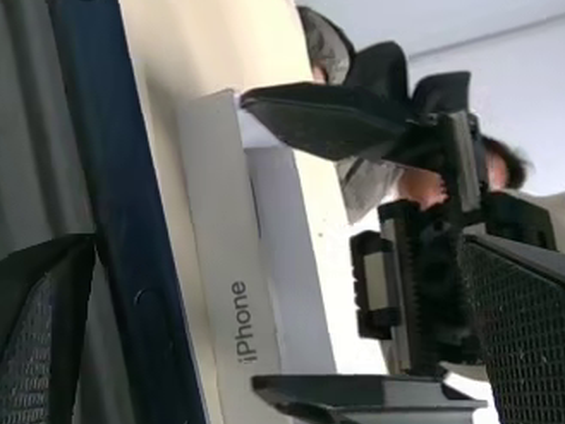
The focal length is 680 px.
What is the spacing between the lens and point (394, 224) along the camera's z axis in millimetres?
231

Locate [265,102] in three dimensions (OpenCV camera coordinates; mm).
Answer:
(-5, -31, 191)

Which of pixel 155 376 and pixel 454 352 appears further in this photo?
pixel 454 352

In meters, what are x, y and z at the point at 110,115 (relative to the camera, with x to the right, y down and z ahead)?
(-0.024, -0.014, 0.093)

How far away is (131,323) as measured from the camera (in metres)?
0.092

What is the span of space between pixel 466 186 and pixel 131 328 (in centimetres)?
14.6

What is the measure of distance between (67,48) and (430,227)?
155mm

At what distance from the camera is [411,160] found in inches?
8.85

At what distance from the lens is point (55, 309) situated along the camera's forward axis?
0.266ft

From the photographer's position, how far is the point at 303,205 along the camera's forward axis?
37.1 cm

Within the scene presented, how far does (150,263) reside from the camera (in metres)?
0.094

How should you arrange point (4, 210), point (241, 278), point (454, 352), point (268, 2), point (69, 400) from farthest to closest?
point (268, 2) > point (241, 278) > point (454, 352) > point (4, 210) > point (69, 400)

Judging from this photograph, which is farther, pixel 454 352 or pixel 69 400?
pixel 454 352

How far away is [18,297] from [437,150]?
17.1 centimetres

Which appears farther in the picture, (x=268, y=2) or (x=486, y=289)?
(x=268, y=2)

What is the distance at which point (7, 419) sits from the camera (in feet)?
0.213

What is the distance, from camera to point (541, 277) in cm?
8.4

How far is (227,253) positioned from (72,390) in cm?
19.6

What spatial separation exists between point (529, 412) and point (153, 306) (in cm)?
5.0

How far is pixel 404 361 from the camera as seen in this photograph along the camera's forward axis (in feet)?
0.730

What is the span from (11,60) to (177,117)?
0.149 meters

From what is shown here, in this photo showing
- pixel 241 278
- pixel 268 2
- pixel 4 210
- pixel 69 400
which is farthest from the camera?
pixel 268 2

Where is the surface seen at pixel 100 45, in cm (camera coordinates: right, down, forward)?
(-2.6, -2.4, 9.3)
